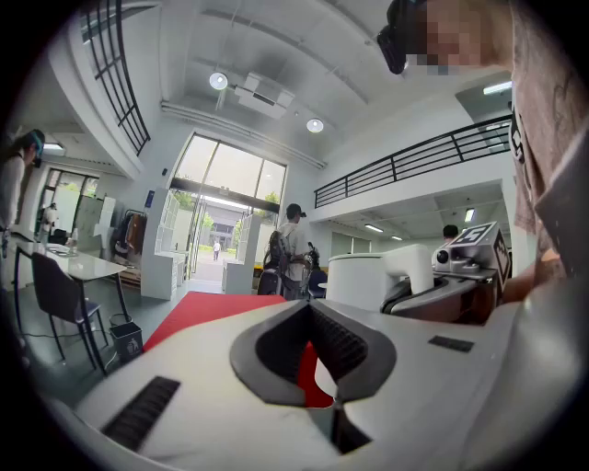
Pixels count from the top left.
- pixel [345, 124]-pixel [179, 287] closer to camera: pixel [179, 287]
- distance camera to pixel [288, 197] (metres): 4.04
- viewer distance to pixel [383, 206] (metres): 2.62
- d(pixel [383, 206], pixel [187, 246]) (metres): 4.49
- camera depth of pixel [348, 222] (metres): 4.53
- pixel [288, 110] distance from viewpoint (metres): 3.21
